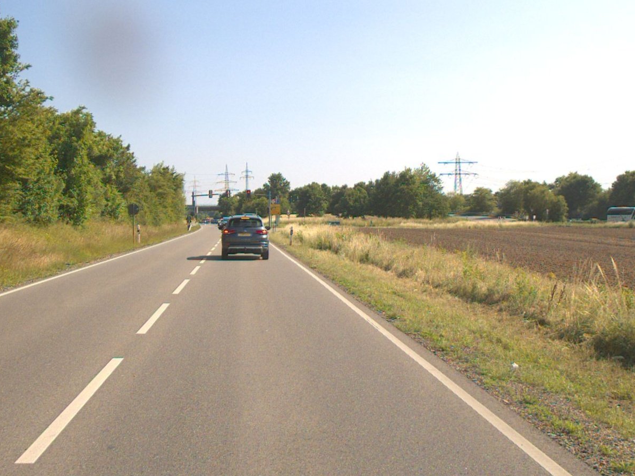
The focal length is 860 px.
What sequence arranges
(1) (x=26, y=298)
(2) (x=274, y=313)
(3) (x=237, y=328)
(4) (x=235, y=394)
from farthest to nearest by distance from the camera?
(1) (x=26, y=298)
(2) (x=274, y=313)
(3) (x=237, y=328)
(4) (x=235, y=394)

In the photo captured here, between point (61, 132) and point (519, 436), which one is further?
point (61, 132)

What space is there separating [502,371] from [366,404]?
212 cm

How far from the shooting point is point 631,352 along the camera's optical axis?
33.7 feet

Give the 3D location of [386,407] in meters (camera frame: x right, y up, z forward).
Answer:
(0.55, -1.30, 6.99)

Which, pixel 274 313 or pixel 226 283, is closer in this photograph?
pixel 274 313

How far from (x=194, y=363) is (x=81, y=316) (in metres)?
4.72

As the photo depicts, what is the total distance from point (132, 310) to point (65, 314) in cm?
118

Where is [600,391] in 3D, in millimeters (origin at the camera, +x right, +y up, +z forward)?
(2661, -1380, 8293)

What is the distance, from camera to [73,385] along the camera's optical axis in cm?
770

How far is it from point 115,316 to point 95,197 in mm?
43105

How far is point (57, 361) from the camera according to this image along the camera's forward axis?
8912mm

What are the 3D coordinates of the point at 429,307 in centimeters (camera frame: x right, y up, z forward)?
(197, -116, 1529)

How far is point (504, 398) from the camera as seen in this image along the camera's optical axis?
7566 mm

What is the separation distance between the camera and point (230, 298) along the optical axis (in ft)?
53.2

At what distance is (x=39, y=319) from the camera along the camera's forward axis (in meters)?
12.7

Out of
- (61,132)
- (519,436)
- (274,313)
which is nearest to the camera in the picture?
(519,436)

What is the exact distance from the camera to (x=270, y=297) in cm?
1661

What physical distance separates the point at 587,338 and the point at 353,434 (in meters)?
6.24

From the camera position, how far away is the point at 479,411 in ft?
23.0

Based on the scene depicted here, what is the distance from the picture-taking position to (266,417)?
6683mm

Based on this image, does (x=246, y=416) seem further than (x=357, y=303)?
No

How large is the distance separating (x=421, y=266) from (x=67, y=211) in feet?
94.4
